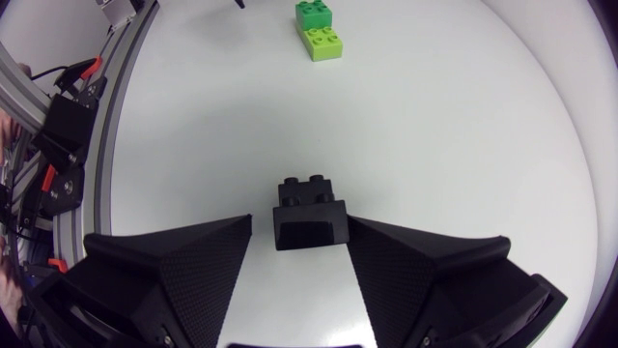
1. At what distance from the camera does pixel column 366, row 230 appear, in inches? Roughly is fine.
Around 3 inches.
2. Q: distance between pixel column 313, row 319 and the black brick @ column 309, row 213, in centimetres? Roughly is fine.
Around 9 centimetres.
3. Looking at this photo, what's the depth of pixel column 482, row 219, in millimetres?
Around 144 millimetres.
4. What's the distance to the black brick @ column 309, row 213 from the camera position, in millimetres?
Around 94 millimetres.
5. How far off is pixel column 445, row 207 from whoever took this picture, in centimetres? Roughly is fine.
Around 15 centimetres.
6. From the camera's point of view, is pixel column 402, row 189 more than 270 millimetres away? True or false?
False.
